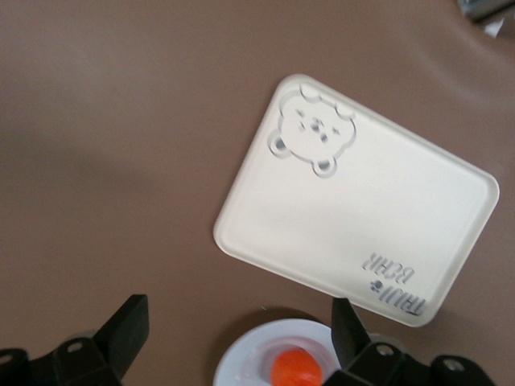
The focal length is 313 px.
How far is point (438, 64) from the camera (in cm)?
44.3
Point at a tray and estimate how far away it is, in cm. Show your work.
Position in the image: (354, 210)
Edge pixels: (319, 290), (396, 125)
Size in the image = √((396 − 319)² + (290 − 125)²) = 182 px
Physical size ≈ 27.0 cm
Depth = focal length × physical size ÷ size in the image = 313 × 27.0 ÷ 182 = 46.4 cm
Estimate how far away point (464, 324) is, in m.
0.517
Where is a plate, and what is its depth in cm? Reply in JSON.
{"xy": [240, 363], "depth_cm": 46.0}
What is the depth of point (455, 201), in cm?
47.8
